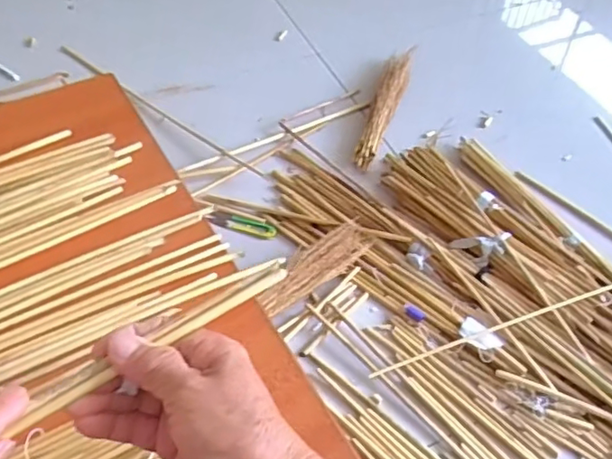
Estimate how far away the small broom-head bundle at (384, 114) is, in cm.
113.2
